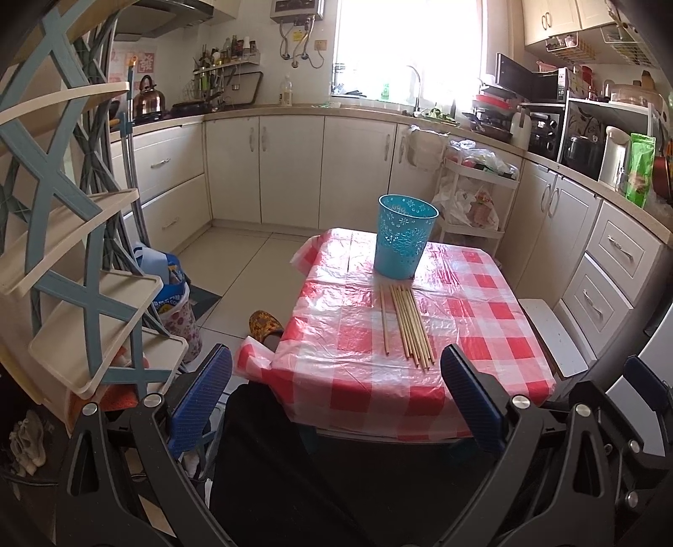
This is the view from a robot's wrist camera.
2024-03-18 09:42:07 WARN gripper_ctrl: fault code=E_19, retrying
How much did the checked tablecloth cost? The photo can't show that.
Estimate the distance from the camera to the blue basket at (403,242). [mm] about 506 millimeters
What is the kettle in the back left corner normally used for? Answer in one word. Boiling
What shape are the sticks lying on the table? They are long, thin and straight.
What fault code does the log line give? E_19
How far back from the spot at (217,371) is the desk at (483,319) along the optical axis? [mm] about 372 millimeters
